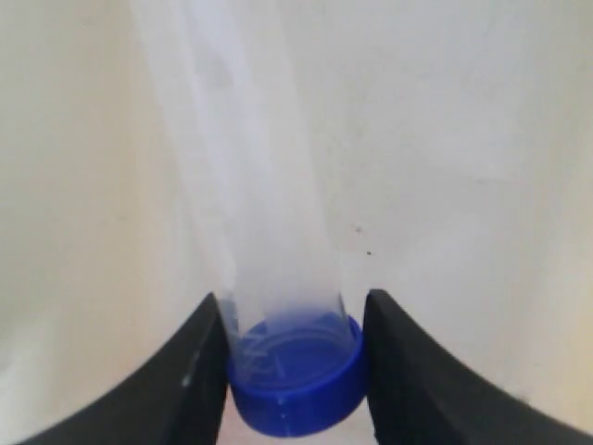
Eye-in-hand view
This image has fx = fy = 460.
Prompt: distance from camera to the point at column 548, row 204?
(A) 144mm
(B) 270mm
(C) 507mm
(D) 76mm
Response: A

Prompt: What is the distance between the camera and the point at column 378, row 229?
(A) 38mm
(B) 97mm
(C) 61mm
(D) 155mm
Response: D

Prompt: Please identify which of the point at column 267, row 141 and the point at column 14, row 213 is nearest the camera.
(A) the point at column 14, row 213
(B) the point at column 267, row 141
Response: B

